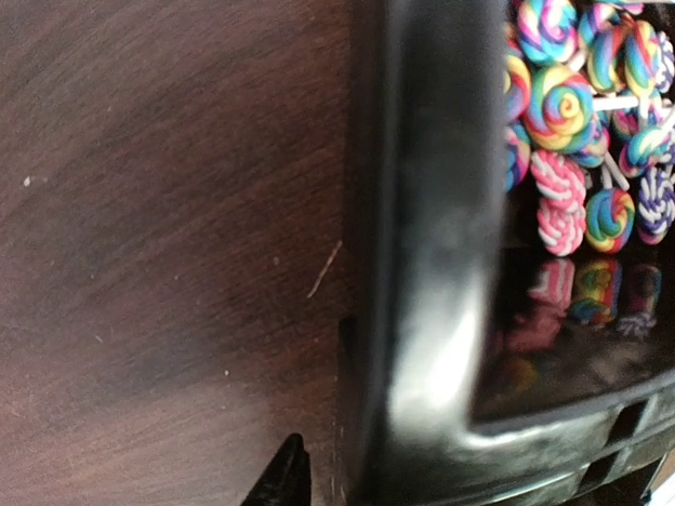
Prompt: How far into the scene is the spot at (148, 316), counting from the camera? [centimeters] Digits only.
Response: 10

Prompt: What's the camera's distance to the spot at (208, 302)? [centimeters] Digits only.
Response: 10

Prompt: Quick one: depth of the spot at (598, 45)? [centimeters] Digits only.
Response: 8

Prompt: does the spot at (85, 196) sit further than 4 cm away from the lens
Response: yes

